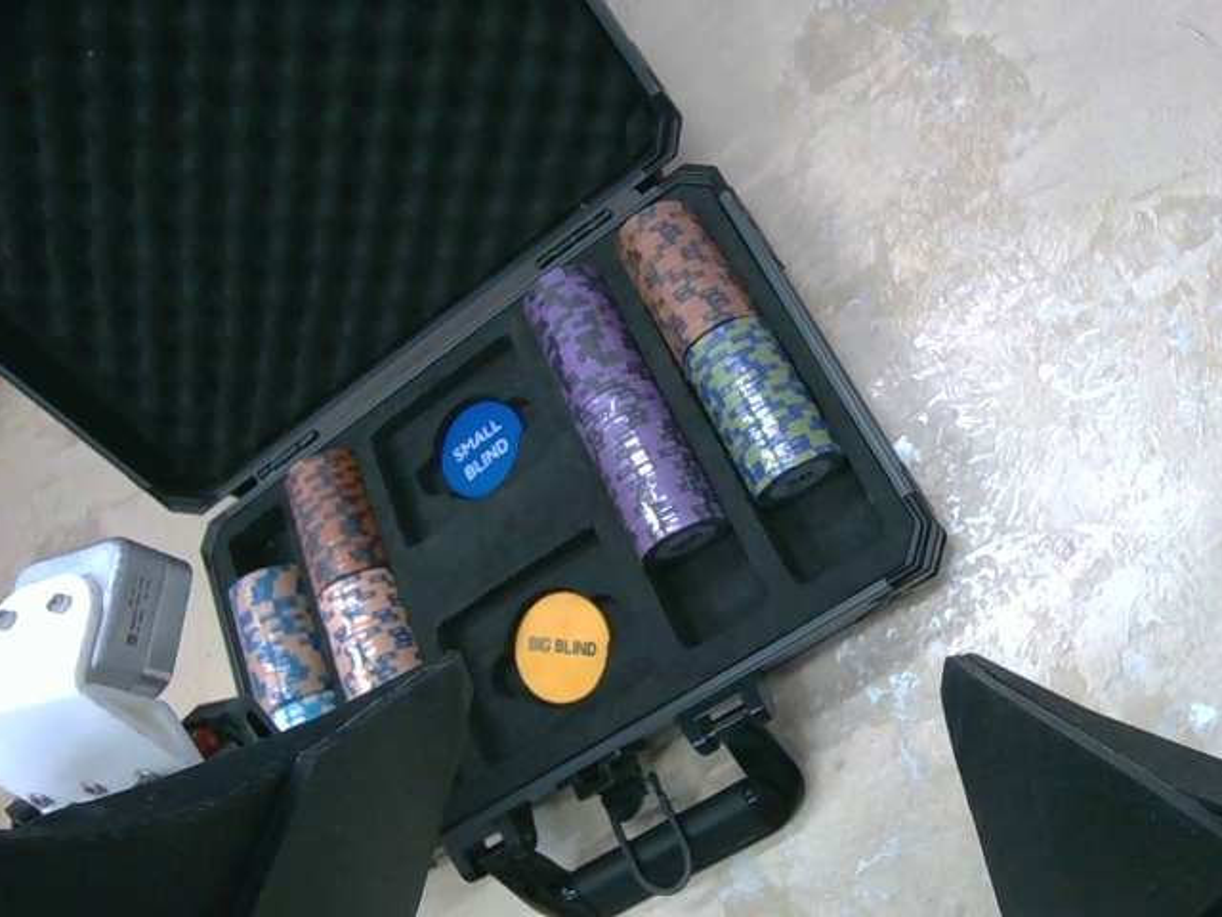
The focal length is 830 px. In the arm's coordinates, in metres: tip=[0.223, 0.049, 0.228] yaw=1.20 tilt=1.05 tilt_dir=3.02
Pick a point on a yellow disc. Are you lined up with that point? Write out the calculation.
Yellow disc: at (564, 635)
Going straight down, the gripper lands at: (922, 681)
Gap right in the image ≈ -0.148 m
Gap up in the image ≈ 0.022 m
Image right, in the arm's axes = (cos(yaw), sin(yaw)) = (cos(1.20), sin(1.20)) = (0.362, 0.932)
Image up, in the arm's axes = (-sin(yaw), cos(yaw)) = (-0.932, 0.362)
Move = gap right * image right + gap up * image up = -0.148 * (0.362, 0.932) + 0.022 * (-0.932, 0.362) = (-0.074, -0.130) m
Goal = tip + move = (0.223, 0.049) + (-0.074, -0.130) = (0.149, -0.081) m
Distance to move = sqrt((-0.074)^2 + (-0.130)^2) = 0.150 m
Lined up (within 0.02 m)? 0.150 >= 0.02, so no
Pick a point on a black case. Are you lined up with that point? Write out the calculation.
Black case: at (245, 199)
Going straight down, the gripper lands at: (922, 681)
Gap right in the image ≈ -0.272 m
Gap up in the image ≈ 0.220 m
Image right, in the arm's axes = (cos(yaw), sin(yaw)) = (cos(1.20), sin(1.20)) = (0.362, 0.932)
Image up, in the arm's axes = (-sin(yaw), cos(yaw)) = (-0.932, 0.362)
Move = gap right * image right + gap up * image up = -0.272 * (0.362, 0.932) + 0.220 * (-0.932, 0.362) = (-0.304, -0.174) m
Goal = tip + move = (0.223, 0.049) + (-0.304, -0.174) = (-0.081, -0.125) m
Distance to move = sqrt((-0.304)^2 + (-0.174)^2) = 0.350 m
Lined up (within 0.02 m)? 0.350 >= 0.02, so no
